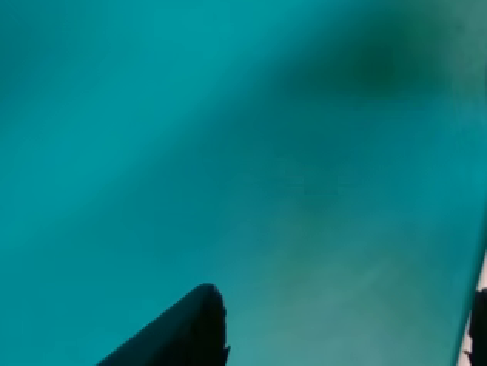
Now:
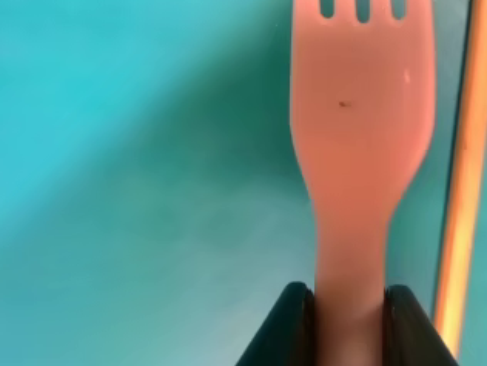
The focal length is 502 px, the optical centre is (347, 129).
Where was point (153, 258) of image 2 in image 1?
[268, 208]
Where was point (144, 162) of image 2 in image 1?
[267, 131]
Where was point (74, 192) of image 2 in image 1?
[210, 150]
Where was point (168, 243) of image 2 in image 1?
[281, 196]
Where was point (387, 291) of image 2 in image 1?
on the gripper
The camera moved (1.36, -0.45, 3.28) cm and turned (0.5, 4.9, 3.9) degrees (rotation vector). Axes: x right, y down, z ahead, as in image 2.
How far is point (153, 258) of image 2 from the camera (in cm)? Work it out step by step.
In image 1: (268, 208)
Lens distortion: small
Without the rotation = (268, 208) rotated by (-0.5, -4.9, -3.9) degrees = (229, 221)
Shift in x = 229 - 153 = 76 px
Pixels from centre = 229 - 347 = -118 px
Depth = (focal length × move right - pixels from centre × move ahead) / shift = (502 × 1.36 - (-118) × 3.28) / 76 = (682.72 - (-387.04)) / 76 = 1069.76 / 76 = 14.1 cm
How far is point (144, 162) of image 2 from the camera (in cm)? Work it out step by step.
In image 1: (267, 131)
Lens distortion: small
Without the rotation = (267, 131) rotated by (-0.5, -4.9, -3.9) degrees = (223, 142)
Shift in x = 223 - 144 = 79 px
Pixels from centre = 223 - 347 = -124 px
Depth = (focal length × move right - pixels from centre × move ahead) / shift = (502 × 1.36 - (-124) × 3.28) / 79 = (682.72 - (-406.72)) / 79 = 1089.44 / 79 = 13.8 cm
